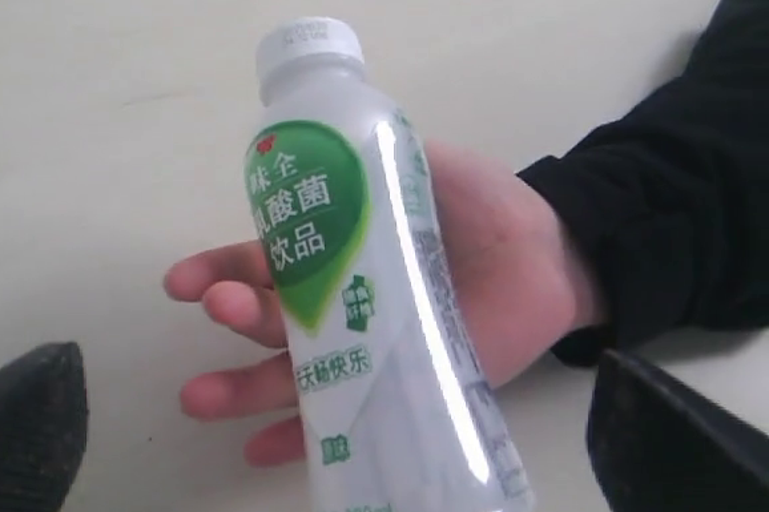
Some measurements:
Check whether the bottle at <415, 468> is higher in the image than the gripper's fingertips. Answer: No
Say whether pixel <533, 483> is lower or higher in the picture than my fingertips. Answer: Lower
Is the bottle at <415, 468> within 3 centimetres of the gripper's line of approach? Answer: No
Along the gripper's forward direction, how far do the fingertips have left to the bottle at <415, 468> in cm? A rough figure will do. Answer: 3 centimetres
